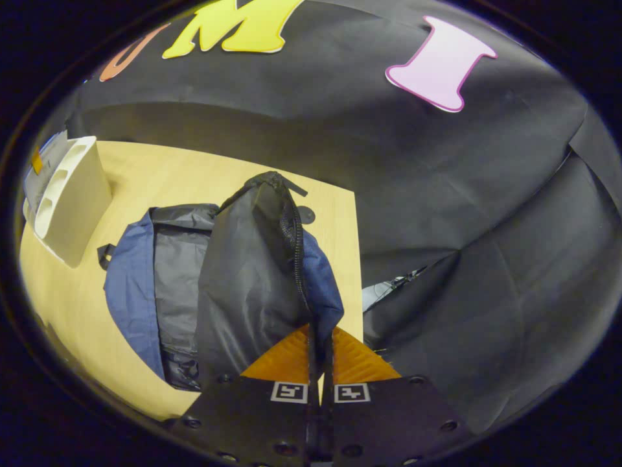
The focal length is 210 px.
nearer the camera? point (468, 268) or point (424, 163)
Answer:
point (424, 163)
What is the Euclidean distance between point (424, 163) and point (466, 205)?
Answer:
It's about 7.9 inches.
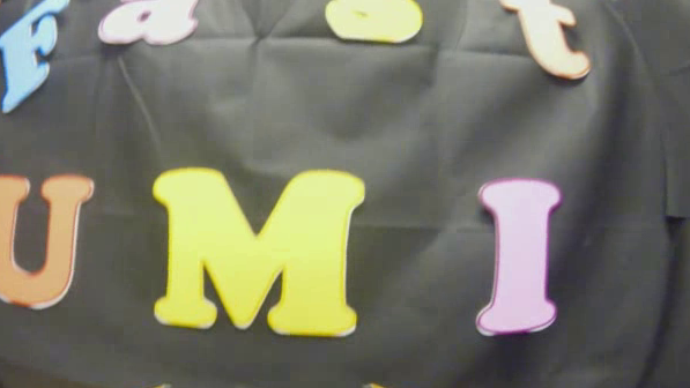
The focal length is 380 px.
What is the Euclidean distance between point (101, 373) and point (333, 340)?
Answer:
It's about 18.4 inches.
